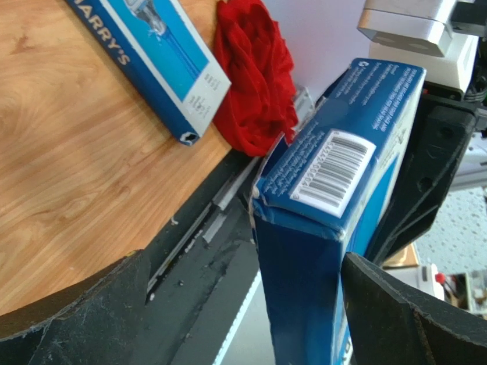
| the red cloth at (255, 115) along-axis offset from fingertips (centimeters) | 36.8 |
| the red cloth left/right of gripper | right |
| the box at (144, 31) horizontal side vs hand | left |
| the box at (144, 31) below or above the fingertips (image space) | above |
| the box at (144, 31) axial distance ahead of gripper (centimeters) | 30.3 |
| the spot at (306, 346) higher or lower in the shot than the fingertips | lower |
